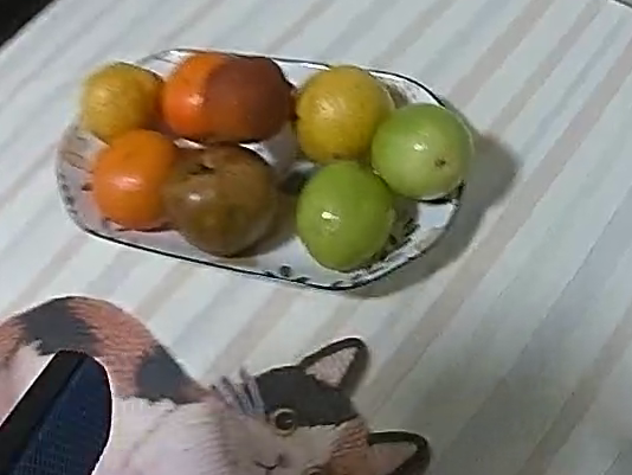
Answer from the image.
(1) How much jaw opening does the green apple at (424, 146) require? Roughly is fine.
Solution: 5 centimetres.
(2) How far from the camera would you say the green apple at (424, 146) is? Roughly is fine.
Solution: 40 centimetres.
